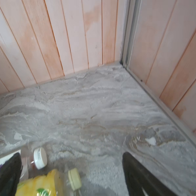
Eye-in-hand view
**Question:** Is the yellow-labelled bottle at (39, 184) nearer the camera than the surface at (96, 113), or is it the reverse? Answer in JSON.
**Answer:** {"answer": "yellow-labelled bottle at (39, 184)"}

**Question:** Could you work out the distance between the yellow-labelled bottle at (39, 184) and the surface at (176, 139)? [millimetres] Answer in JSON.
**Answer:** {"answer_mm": 301}

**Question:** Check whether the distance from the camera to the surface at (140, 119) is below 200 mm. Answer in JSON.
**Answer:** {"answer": false}

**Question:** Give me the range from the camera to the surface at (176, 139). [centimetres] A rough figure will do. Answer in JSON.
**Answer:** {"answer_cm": 30}

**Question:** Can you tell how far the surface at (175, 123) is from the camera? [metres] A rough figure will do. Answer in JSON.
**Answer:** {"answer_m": 0.39}

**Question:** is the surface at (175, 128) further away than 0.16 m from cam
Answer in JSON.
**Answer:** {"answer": true}

